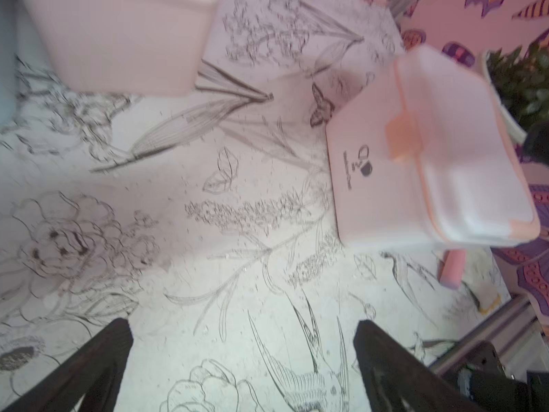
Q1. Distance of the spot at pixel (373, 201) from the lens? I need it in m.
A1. The camera is 0.310 m from the spot at pixel (373, 201).

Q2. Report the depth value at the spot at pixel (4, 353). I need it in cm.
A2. It's about 15.5 cm away.

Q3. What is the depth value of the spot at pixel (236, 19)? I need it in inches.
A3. Depth: 14.6 in.

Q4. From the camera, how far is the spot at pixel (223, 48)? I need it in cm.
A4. Somewhere near 34.2 cm.

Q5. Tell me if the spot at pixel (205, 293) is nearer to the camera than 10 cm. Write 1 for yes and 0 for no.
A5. 0

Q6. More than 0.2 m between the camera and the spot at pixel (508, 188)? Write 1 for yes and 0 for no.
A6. 1

